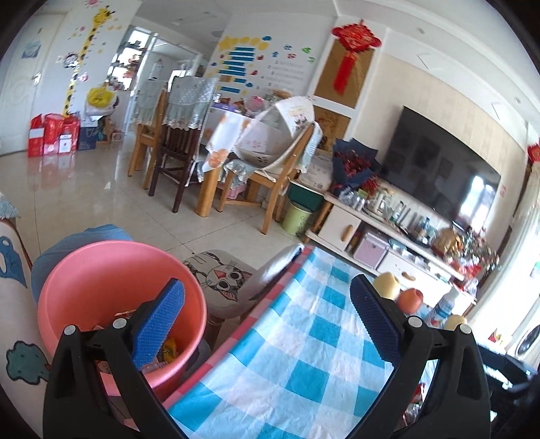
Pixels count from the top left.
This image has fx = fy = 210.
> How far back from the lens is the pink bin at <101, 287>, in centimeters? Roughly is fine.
24 cm
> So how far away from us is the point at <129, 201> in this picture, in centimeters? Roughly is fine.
129 cm
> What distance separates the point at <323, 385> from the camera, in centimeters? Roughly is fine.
21 cm
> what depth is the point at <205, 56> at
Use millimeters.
3395 mm
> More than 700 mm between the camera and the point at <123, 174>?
Yes
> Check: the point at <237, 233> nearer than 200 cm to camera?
Yes
